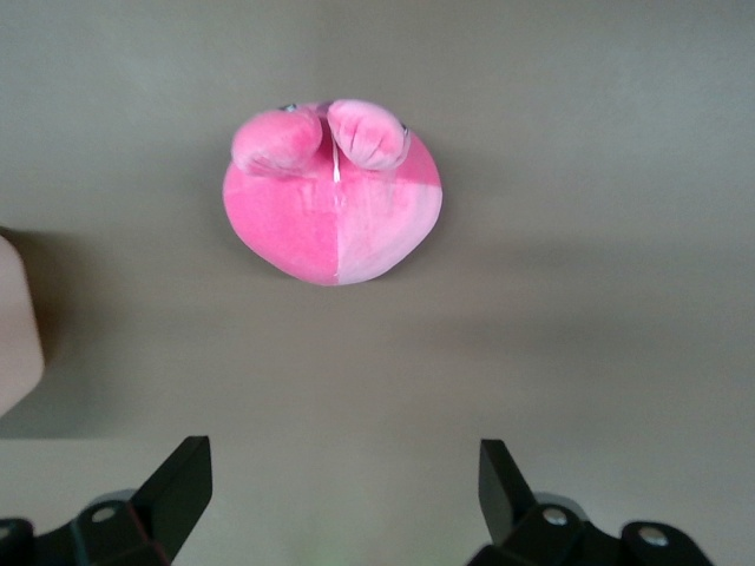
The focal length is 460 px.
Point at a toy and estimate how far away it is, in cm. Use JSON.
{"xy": [332, 188], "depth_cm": 32.0}
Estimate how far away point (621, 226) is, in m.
0.480
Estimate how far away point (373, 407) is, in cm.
54.1
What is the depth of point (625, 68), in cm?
43.4
